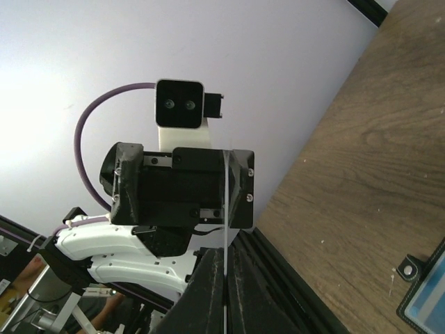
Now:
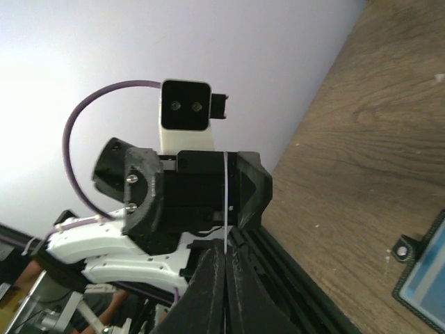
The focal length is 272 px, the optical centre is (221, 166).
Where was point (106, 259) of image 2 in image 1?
[112, 259]
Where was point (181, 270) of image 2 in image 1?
[187, 276]
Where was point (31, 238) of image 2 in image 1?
[36, 235]
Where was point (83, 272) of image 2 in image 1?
[88, 270]
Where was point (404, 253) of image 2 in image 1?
[409, 272]
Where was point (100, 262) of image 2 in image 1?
[106, 262]
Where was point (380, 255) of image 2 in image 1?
[385, 273]
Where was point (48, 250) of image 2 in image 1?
[56, 244]
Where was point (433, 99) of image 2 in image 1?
[441, 126]
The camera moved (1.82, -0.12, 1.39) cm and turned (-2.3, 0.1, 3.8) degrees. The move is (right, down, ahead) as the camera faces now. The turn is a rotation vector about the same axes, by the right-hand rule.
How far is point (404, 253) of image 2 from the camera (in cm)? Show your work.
In image 1: (409, 272)
Lens distortion: small
Without the rotation = (409, 272) rotated by (2.3, -0.1, -3.8) degrees = (412, 247)
Shift in x = 412 - 404 = 8 px, too small to triangulate
Estimated depth ~ 25.8 cm
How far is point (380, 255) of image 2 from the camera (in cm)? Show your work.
In image 1: (385, 273)
Lens distortion: small
Without the rotation = (385, 273) rotated by (2.3, -0.1, -3.8) degrees = (388, 250)
Shift in x = 388 - 380 = 8 px, too small to triangulate
Estimated depth ~ 31.3 cm
